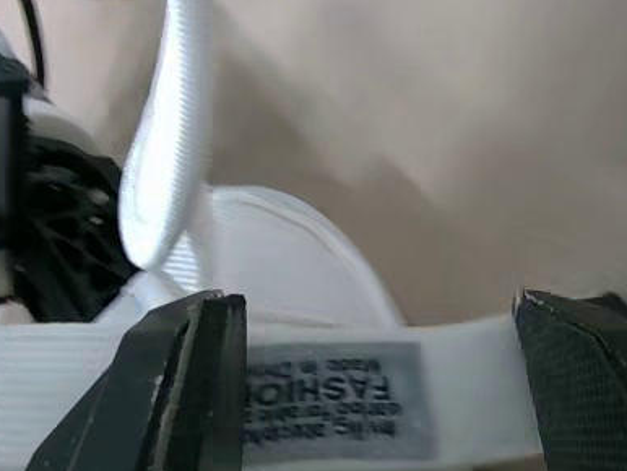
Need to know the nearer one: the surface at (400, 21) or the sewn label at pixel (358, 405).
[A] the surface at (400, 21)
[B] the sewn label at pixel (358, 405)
B
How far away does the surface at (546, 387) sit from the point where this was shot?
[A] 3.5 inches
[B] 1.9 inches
A
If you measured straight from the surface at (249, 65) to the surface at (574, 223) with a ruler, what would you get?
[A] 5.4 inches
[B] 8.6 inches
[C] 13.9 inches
A
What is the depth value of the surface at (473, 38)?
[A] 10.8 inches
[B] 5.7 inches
B
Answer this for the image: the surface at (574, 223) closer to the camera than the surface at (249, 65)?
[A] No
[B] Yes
B
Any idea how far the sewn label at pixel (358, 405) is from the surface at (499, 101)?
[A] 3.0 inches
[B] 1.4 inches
A
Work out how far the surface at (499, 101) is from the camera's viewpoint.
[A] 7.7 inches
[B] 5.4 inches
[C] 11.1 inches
B
